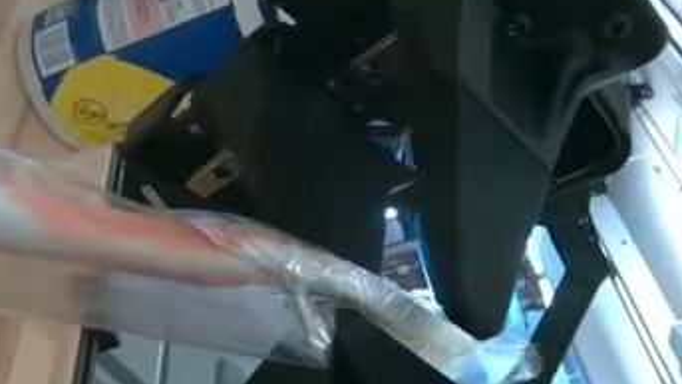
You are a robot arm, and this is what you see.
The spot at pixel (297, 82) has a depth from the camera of 6.1 in.
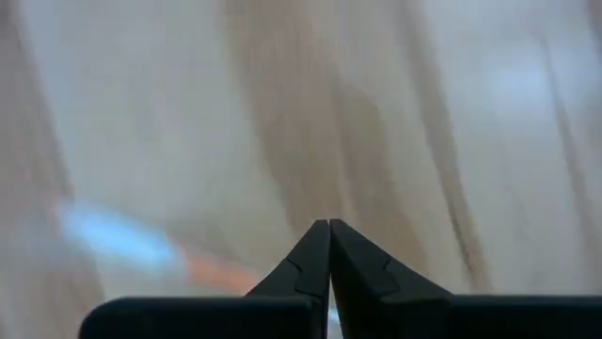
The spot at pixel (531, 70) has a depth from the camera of 6.9 in.
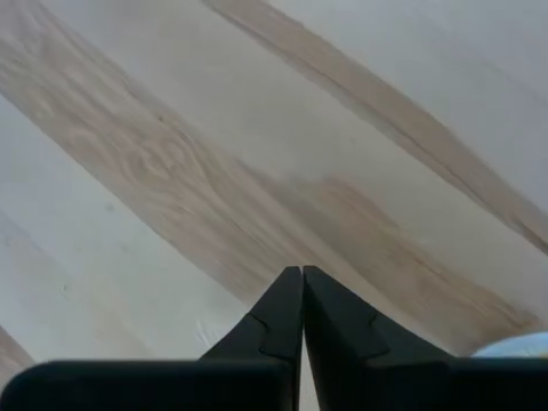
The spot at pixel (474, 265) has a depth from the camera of 5.4 in.
